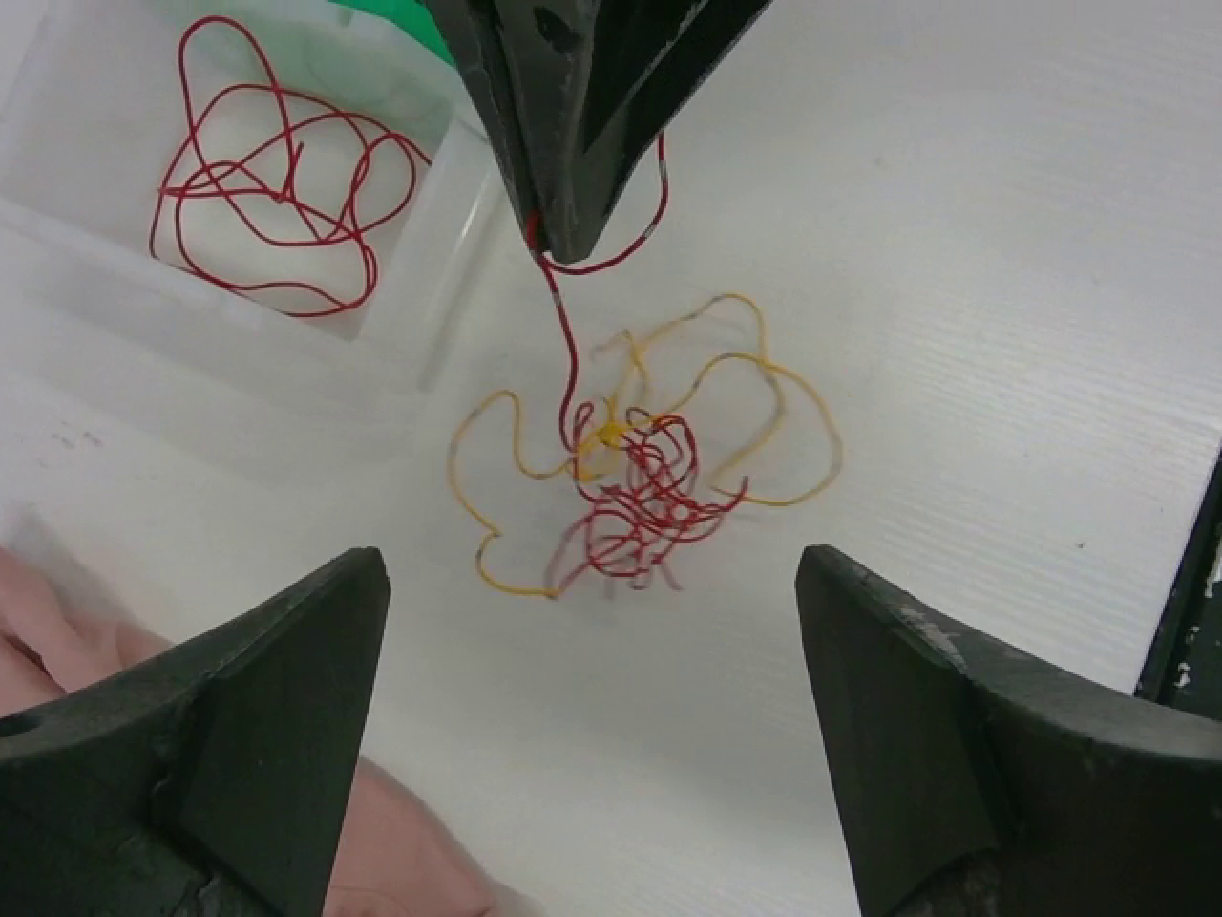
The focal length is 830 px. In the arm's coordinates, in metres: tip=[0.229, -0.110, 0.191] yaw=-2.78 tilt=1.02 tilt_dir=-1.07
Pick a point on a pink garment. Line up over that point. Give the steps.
Pink garment: pixel (23, 654)
Where the gripper would land: (697, 563)
Offset right in the picture ≈ -0.296 m
Offset up in the picture ≈ -0.040 m
Picture right, in the arm's axes = (cos(yaw), sin(yaw)) = (cos(-2.78), sin(-2.78)) = (-0.935, -0.354)
Picture up, in the arm's axes = (-sin(yaw), cos(yaw)) = (0.354, -0.935)
Move = offset right · picture right + offset up · picture up = -0.296 · (-0.935, -0.354) + (-0.040) · (0.354, -0.935) = (0.263, 0.142) m
Goal = tip + move = (0.229, -0.110) + (0.263, 0.142) = (0.492, 0.032) m
Distance to move = √(0.263² + 0.142²) = 0.299 m
Lined up before the move (within 0.02 m)? 0.299 ≥ 0.02, so no
